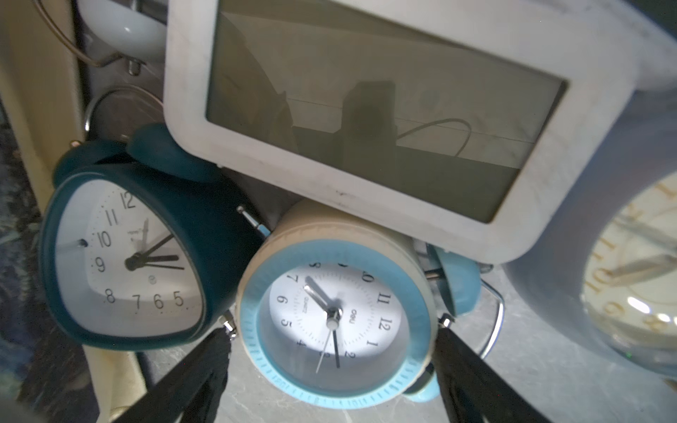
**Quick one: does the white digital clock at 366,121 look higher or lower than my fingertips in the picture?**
higher

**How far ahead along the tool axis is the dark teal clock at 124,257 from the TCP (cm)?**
2.6

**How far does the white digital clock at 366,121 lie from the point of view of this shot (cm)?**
7.9

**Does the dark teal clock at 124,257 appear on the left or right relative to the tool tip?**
left

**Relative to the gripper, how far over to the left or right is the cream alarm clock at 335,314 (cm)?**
right 0.1

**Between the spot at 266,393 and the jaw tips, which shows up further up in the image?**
the jaw tips

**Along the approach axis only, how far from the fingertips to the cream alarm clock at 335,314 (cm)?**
1.0

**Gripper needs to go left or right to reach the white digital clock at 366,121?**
right

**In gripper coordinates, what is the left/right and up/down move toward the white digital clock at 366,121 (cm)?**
right 1.1, then up 7.6

